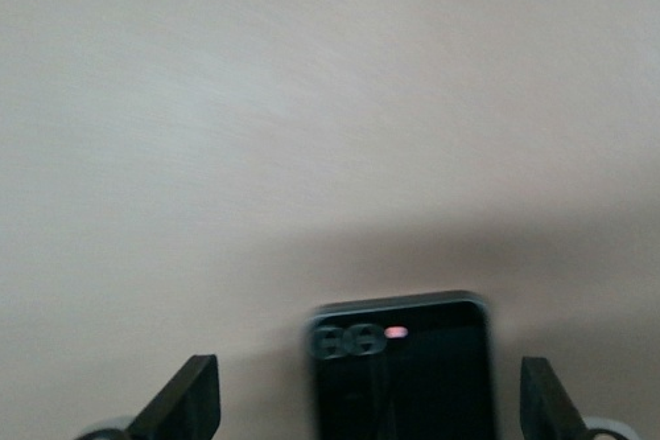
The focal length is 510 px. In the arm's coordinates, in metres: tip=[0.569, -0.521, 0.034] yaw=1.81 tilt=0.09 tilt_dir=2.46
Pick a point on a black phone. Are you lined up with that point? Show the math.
Black phone: pixel (400, 364)
Spot straight below the gripper: (369, 330)
Offset right in the image ≈ 0.012 m
Offset up in the image ≈ -0.014 m
Image right, in the arm's axes = (cos(yaw), sin(yaw)) = (cos(1.81), sin(1.81)) = (-0.237, 0.972)
Image up, in the arm's axes = (-sin(yaw), cos(yaw)) = (-0.972, -0.237)
Move = offset right · image right + offset up · image up = 0.012 · (-0.237, 0.972) + (-0.014) · (-0.972, -0.237) = (0.011, 0.015) m
New position = tip + move = (0.569, -0.521) + (0.011, 0.015) = (0.580, -0.506) m
Distance to move = √(0.011² + 0.015²) = 0.019 m
Lined up (within 0.02 m)? 0.019 < 0.02, so yes
